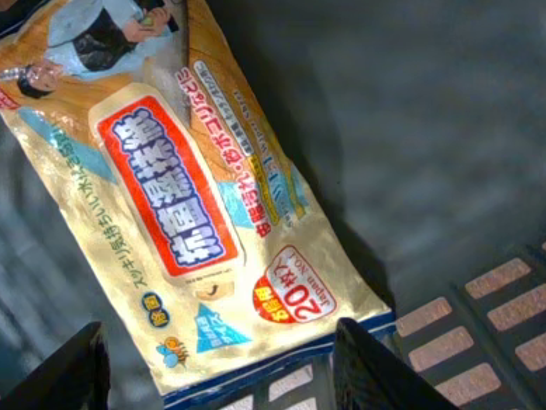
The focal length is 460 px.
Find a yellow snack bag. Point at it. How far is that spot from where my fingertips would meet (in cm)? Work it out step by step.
Where the fingertips would meet: pixel (219, 344), depth ~ 9.5 cm
Yellow snack bag: pixel (112, 83), depth ~ 19.8 cm
Ahead = object depth - fingertip depth = 19.8 - 9.5 = 10.3 cm
Right of the fingertips ~ -4.7 cm
Down from the fingertips ~ -7.7 cm
Distance = sqrt(ahead**2 + right**2 + down**2) = sqrt(10.3**2 + (-4.7)**2 + (-7.7)**2) = 13.7 cm
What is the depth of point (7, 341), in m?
0.28
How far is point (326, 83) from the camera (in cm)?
22.0
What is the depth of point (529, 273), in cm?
20.2
